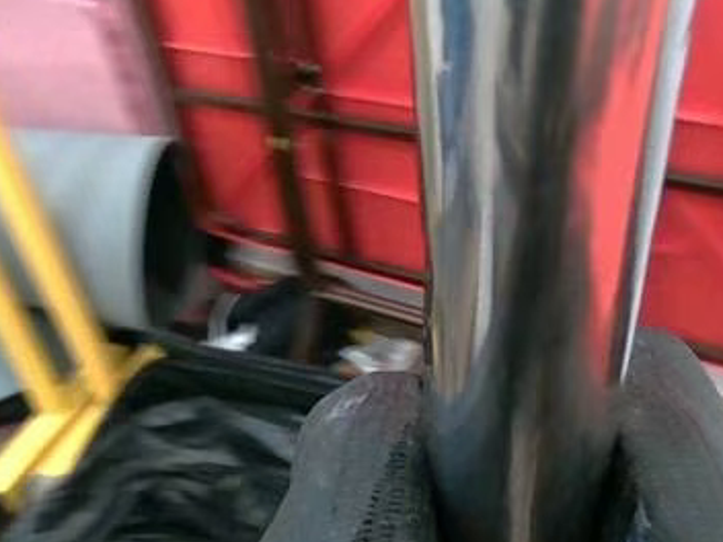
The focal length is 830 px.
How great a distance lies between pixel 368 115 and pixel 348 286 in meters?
0.254

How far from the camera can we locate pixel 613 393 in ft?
0.224

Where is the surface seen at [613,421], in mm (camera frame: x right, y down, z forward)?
(21, 13, 70)

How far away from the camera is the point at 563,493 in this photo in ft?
0.231

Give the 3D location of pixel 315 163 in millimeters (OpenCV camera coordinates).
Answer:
(-54, -129, 1008)

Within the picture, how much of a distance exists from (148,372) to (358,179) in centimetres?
33.0

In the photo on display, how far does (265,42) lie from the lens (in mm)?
884

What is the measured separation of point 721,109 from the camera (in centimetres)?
73.3

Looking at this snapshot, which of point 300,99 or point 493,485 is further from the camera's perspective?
point 300,99

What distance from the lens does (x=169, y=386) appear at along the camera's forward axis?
89.3cm

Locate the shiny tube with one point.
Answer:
(539, 76)

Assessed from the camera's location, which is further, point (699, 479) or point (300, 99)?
point (300, 99)

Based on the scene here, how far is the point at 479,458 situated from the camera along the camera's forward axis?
0.228 ft

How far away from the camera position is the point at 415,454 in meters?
0.073

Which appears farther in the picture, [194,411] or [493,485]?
[194,411]

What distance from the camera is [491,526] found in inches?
2.85

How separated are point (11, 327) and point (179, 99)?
1.182ft
